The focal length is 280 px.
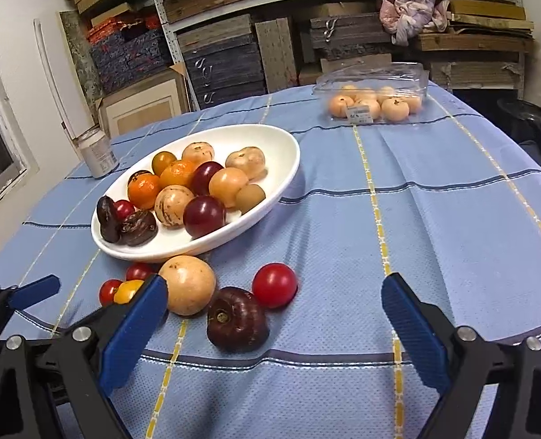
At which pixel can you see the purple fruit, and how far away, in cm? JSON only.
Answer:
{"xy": [238, 325], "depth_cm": 15.8}

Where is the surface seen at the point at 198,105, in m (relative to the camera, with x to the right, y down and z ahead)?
(-0.395, -0.617, 1.372)

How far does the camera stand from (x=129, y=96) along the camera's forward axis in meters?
1.266

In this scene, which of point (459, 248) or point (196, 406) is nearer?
point (196, 406)

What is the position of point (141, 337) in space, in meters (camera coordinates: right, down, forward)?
(-0.047, 0.044, 0.086)

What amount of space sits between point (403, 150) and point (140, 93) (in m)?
1.415

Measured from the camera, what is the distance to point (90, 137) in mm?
433

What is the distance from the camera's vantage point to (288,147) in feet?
1.004

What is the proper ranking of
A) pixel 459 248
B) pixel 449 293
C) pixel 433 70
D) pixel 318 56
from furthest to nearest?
pixel 318 56 → pixel 433 70 → pixel 459 248 → pixel 449 293

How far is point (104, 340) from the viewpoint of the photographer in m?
0.068

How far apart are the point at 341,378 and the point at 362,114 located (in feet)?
1.140

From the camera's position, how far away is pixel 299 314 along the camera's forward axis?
0.571 ft

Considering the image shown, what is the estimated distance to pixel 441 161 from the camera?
26.1cm

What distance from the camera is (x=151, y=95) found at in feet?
4.093

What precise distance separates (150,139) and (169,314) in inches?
19.47

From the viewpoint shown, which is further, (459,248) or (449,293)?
(459,248)

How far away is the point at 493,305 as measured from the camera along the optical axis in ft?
0.436

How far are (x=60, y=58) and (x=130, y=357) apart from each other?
1792 mm
